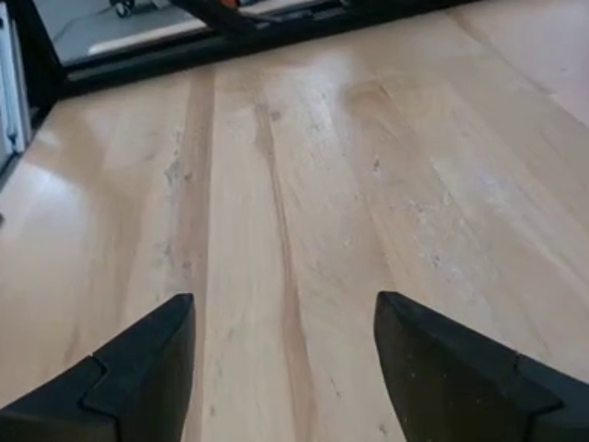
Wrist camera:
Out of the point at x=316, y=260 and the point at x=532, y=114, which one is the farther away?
the point at x=532, y=114
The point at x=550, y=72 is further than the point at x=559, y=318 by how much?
about 6.4 inches
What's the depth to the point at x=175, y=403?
about 3.2 inches
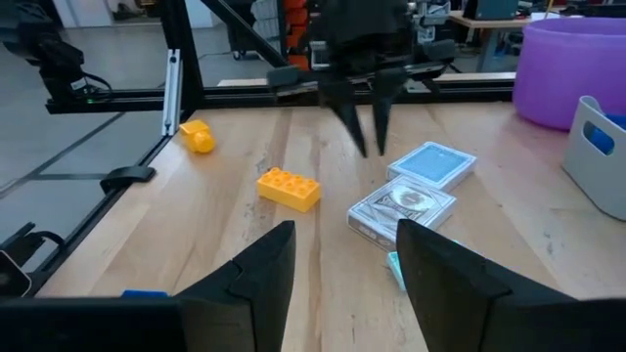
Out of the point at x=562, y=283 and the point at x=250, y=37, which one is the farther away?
the point at x=250, y=37
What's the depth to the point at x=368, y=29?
about 10.0 inches
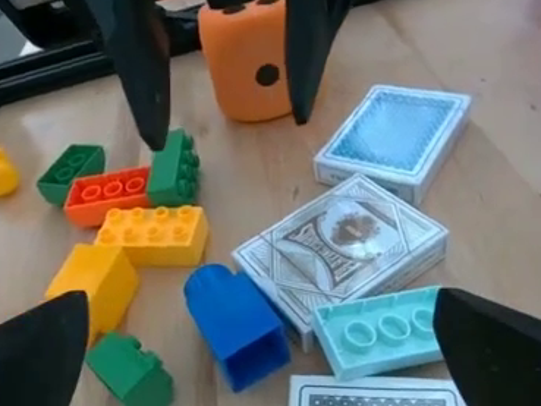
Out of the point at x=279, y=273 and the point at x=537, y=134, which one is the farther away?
the point at x=537, y=134
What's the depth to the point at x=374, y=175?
about 11.0 inches
